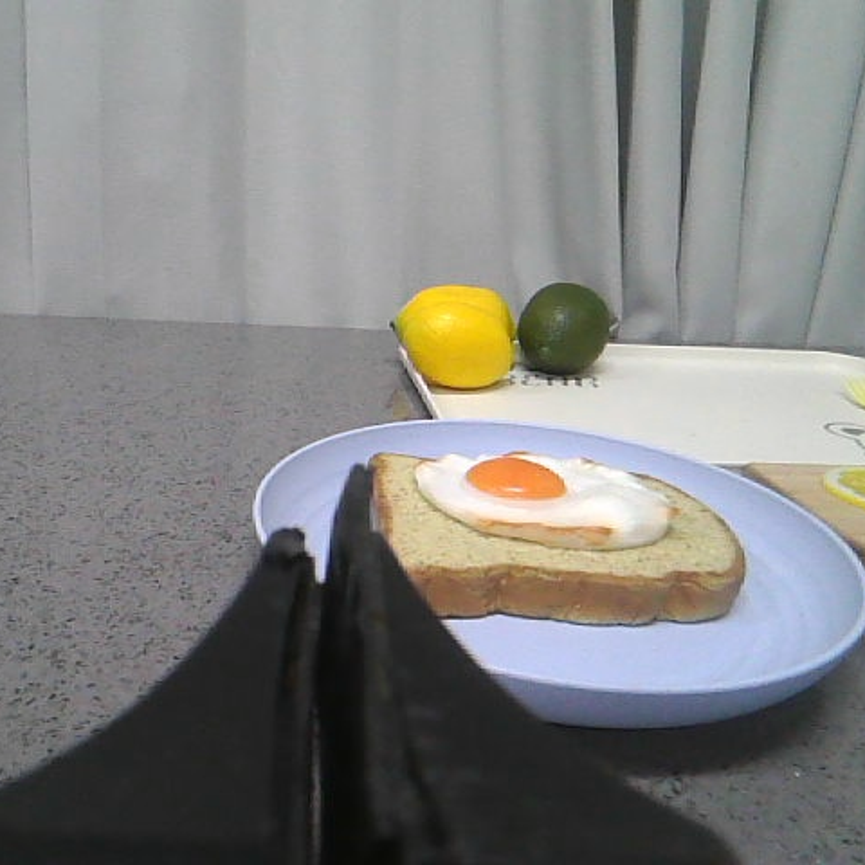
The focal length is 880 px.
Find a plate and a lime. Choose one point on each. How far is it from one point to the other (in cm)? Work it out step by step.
Plate: at (682, 667), depth ≈ 29.8 cm
Lime: at (564, 319), depth ≈ 63.9 cm
Difference across the image ≈ 15.3 cm
Depth difference = 63.9 - 29.8 = 34.1 cm
Distance = sqrt(difference across the image^2 + depth difference^2) = sqrt(15.3^2 + 34.1^2) = 37.4 cm
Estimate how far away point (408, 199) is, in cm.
77.3
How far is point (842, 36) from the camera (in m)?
0.746
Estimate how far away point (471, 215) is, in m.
0.780
